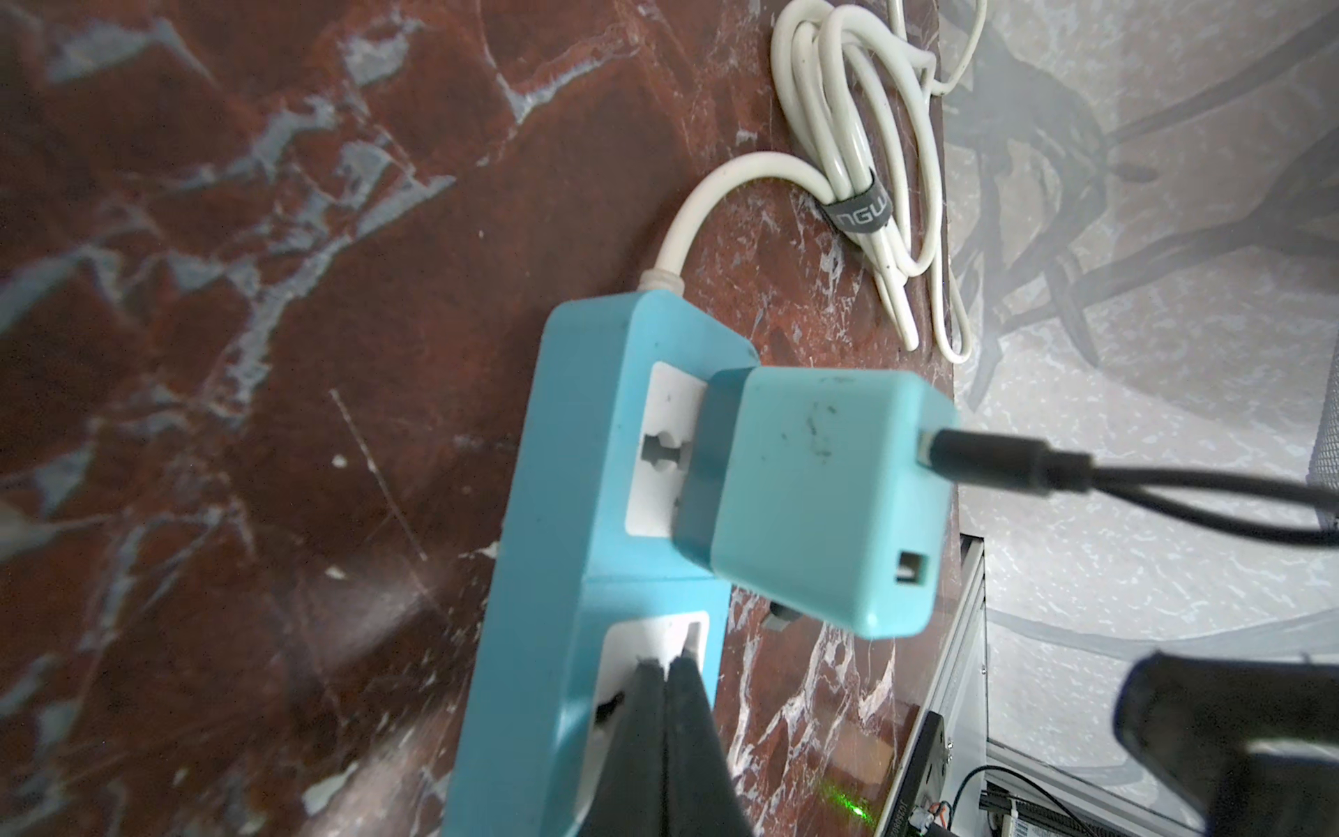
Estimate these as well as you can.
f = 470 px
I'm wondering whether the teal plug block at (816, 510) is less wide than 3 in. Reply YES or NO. YES
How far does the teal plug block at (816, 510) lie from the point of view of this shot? around 8.1 cm
